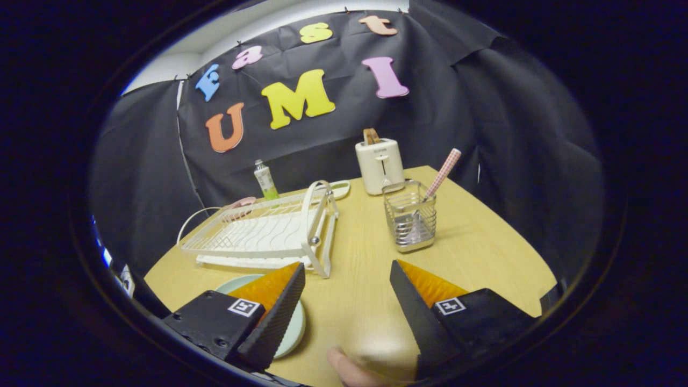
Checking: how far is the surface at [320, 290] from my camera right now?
22.7 cm

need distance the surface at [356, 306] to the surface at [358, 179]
62.2 cm

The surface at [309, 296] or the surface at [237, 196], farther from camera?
The surface at [237, 196]

